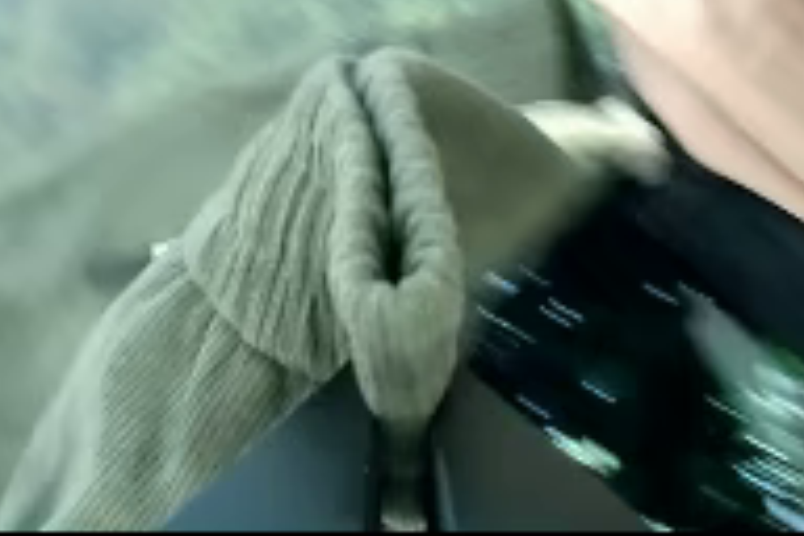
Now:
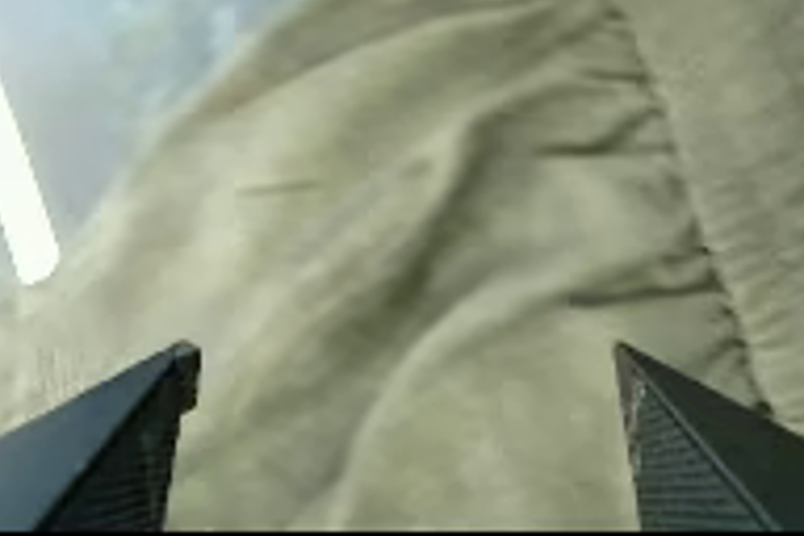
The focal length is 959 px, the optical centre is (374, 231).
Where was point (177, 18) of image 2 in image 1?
out of view
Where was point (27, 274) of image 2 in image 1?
out of view
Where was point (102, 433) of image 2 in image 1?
on the gripper
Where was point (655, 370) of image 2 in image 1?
on the gripper
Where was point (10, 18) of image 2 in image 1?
out of view
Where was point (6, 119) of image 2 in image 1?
out of view
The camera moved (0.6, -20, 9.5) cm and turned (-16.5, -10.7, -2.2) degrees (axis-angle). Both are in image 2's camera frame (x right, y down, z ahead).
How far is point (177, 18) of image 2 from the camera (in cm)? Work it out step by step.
In image 1: out of view, so can't triangulate
Depth ≈ 36.9 cm
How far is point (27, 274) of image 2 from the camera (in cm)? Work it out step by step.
In image 1: out of view, so can't triangulate
Depth ≈ 40.3 cm
